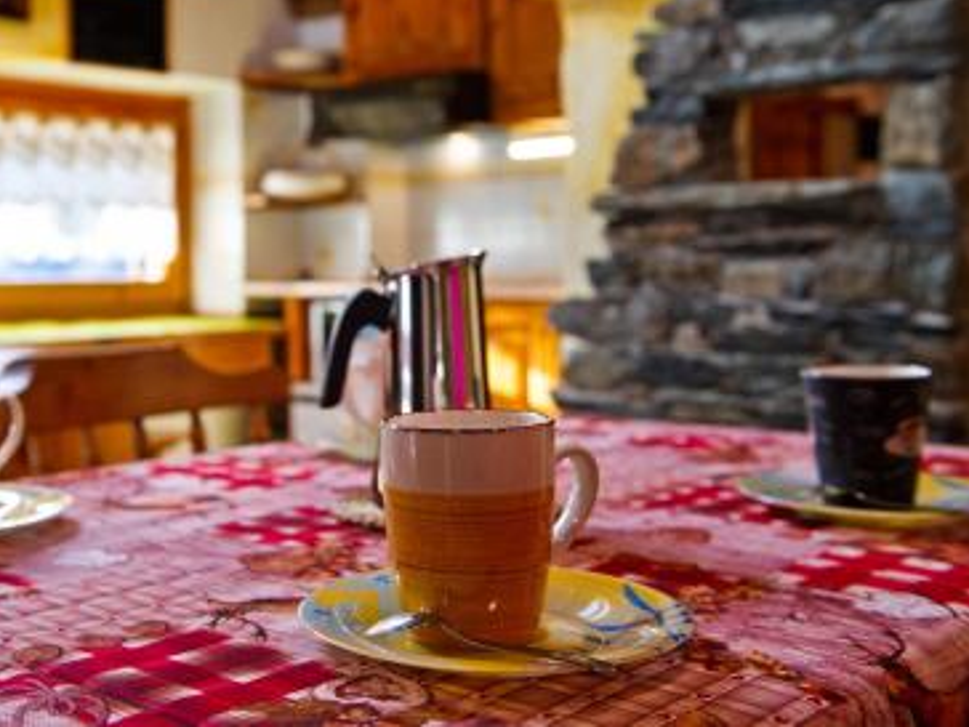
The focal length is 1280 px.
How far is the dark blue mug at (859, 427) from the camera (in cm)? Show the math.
Opposite edges: (866, 364), (866, 507)
Real size ≈ 10.9 cm
Size in the image = 507 − 364 = 143 px
Depth = focal length × real size ÷ size in the image = 1280 × 10.9 ÷ 143 = 97.6 cm
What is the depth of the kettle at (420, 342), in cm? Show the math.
Opposite edges: (329, 342), (486, 342)
Real size ≈ 11.5 cm
Size in the image = 486 − 329 = 157 px
Depth = focal length × real size ÷ size in the image = 1280 × 11.5 ÷ 157 = 93.8 cm
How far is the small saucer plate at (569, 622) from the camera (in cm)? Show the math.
Opposite edges: (307, 630), (691, 617)
Real size ≈ 20.2 cm
Size in the image = √((691 − 307)² + (630 − 617)²) = 384 px
Depth = focal length × real size ÷ size in the image = 1280 × 20.2 ÷ 384 = 67.3 cm
